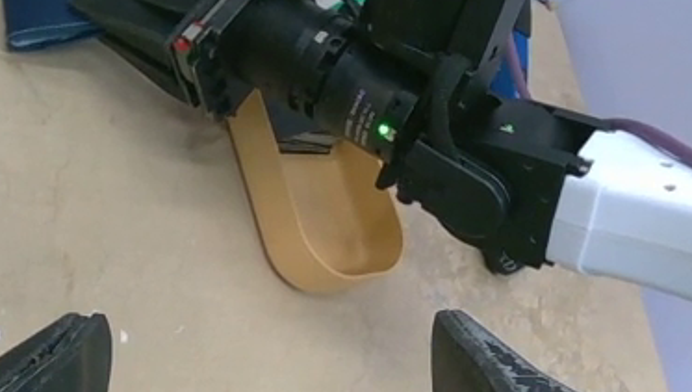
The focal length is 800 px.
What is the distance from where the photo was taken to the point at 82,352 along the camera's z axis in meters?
0.123

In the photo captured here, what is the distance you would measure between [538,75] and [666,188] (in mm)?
596

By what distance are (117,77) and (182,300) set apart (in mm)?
149

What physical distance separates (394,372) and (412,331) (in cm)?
4.1

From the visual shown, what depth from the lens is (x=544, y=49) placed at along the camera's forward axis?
0.965 metres

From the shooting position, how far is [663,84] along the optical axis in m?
0.942

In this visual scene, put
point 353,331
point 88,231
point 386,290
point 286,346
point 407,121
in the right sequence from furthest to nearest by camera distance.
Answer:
point 386,290, point 353,331, point 286,346, point 88,231, point 407,121

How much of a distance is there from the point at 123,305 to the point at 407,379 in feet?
0.748

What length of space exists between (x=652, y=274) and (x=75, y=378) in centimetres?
30.1

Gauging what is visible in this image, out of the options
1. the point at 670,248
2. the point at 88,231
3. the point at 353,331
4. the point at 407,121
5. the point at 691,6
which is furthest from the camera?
the point at 691,6

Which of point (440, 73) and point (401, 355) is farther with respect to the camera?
point (401, 355)

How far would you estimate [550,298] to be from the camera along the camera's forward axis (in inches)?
29.67

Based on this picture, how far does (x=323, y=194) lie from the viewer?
0.584 metres

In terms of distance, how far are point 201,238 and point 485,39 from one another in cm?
22.6

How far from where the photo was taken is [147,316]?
45.1 cm

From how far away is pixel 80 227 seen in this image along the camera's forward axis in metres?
0.444

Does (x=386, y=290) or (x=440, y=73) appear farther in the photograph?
(x=386, y=290)

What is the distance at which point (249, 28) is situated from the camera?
42.0 centimetres

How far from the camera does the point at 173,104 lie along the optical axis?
528 mm

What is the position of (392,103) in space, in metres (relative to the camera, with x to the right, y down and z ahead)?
(0.022, -0.046, 0.394)

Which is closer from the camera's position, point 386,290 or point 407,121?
point 407,121

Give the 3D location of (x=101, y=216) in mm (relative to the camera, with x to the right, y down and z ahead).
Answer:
(-142, 12, 456)

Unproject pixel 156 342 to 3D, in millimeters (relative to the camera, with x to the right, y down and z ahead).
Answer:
(-108, 83, 449)
